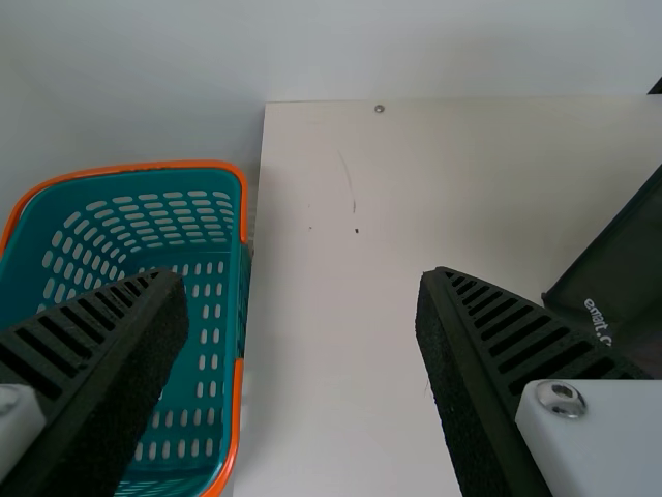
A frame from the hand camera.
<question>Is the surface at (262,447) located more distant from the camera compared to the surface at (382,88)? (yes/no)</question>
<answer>no</answer>
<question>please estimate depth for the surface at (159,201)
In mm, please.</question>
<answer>It's about 559mm away.</answer>
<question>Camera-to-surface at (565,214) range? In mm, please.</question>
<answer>Somewhere near 510mm.</answer>
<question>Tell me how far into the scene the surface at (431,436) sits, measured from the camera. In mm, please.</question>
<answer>Its depth is about 399mm.</answer>
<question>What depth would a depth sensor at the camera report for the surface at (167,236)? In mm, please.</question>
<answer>630mm.</answer>
